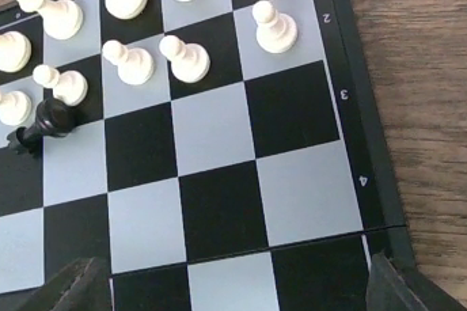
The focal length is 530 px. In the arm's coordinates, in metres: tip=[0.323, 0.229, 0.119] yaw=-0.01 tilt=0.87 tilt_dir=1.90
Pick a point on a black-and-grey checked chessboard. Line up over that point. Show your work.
Black-and-grey checked chessboard: at (234, 194)
Spot straight below the gripper: (337, 298)
Gap right in the picture: about -0.035 m
Gap up in the picture: about 0.036 m
Picture right, in the arm's axes = (cos(yaw), sin(yaw)) = (cos(-0.01), sin(-0.01)) = (1.000, -0.010)
Picture up, in the arm's axes = (-sin(yaw), cos(yaw)) = (0.010, 1.000)
Move = gap right * picture right + gap up * picture up = -0.035 * (1.000, -0.010) + 0.036 * (0.010, 1.000) = (-0.035, 0.036) m
Goal = tip + move = (0.323, 0.229) + (-0.035, 0.036) = (0.288, 0.265) m
Length of the move = sqrt((-0.035)^2 + 0.036^2) = 0.050 m
Lined up to begin with (within 0.02 m)? 0.050 >= 0.02, so no
